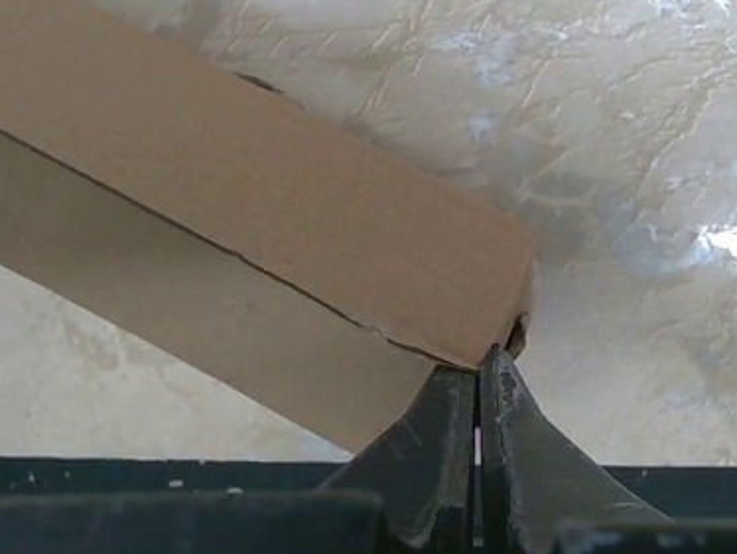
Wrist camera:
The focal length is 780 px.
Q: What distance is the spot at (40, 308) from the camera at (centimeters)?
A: 31
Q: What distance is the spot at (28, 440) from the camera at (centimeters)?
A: 33
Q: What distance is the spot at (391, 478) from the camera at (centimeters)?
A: 9
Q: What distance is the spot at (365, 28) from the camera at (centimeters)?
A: 25
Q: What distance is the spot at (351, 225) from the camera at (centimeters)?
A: 13
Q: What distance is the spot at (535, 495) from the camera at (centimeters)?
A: 8
